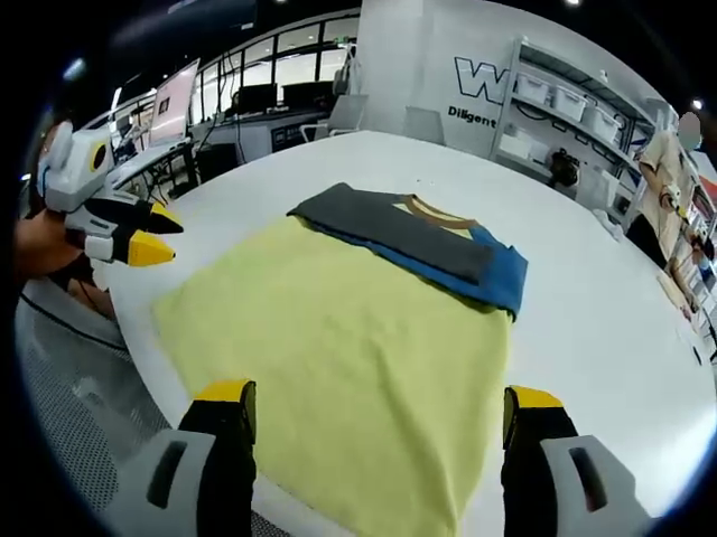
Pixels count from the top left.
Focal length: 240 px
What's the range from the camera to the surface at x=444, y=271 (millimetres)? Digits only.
270

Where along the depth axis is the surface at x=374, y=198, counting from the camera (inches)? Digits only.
15.5

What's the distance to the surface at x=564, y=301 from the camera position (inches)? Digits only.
10.2

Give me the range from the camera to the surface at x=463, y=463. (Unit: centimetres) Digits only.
12.4

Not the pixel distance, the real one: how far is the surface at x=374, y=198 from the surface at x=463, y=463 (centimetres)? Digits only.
39.0

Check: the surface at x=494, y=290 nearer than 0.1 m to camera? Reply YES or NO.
NO

